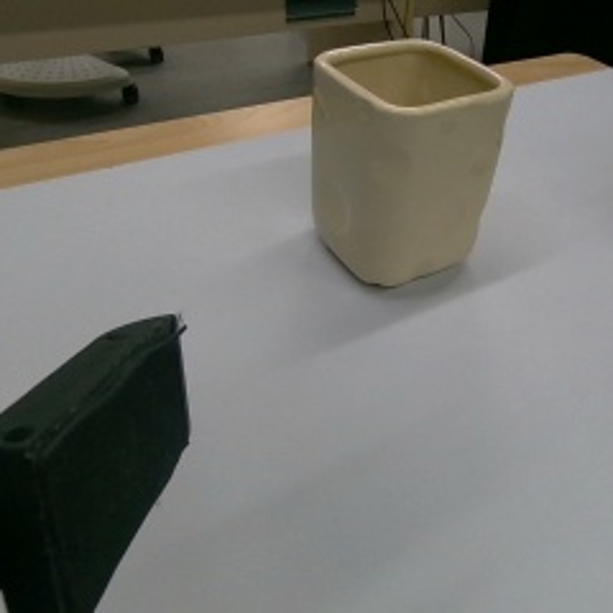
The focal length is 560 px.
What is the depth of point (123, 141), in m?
0.451
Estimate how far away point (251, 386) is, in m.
0.258
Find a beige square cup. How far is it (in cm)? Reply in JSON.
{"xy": [404, 205], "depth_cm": 27.2}
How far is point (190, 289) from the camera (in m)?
0.302
